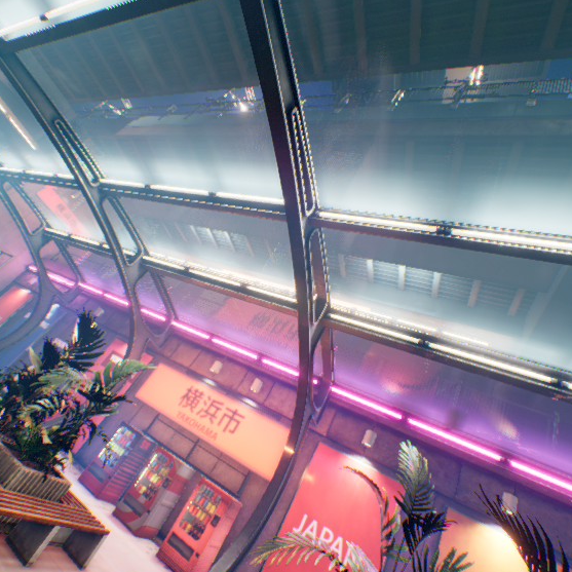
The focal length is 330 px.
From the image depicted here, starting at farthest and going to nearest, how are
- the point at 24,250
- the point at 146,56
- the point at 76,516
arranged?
1. the point at 24,250
2. the point at 146,56
3. the point at 76,516

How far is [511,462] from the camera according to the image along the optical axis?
7.98m

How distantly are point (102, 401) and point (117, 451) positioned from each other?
18.8ft

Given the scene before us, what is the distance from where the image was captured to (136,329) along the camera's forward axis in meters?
11.9

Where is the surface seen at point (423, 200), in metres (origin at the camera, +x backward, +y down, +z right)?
(-14.88, -3.75, 6.05)

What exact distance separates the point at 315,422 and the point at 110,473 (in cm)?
655

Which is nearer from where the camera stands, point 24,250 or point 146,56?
point 146,56

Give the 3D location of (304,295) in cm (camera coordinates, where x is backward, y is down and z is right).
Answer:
(-711, 21, 38)

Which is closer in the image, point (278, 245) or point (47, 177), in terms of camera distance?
point (47, 177)

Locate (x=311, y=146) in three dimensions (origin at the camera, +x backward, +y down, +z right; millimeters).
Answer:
(-15596, -6526, 1169)

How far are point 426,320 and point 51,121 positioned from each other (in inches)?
705

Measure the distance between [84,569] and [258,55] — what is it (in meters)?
8.57

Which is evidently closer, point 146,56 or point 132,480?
point 132,480

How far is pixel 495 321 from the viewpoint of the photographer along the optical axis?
54.8ft

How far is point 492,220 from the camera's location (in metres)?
13.6

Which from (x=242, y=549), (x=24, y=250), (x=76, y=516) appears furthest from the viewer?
(x=24, y=250)

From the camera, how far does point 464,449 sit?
845 cm

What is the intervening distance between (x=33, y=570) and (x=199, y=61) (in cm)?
1797

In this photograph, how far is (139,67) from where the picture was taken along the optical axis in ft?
55.7

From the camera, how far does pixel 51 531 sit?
473 cm

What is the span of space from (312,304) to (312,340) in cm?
118

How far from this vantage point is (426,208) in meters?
15.1

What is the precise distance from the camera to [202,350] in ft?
44.3
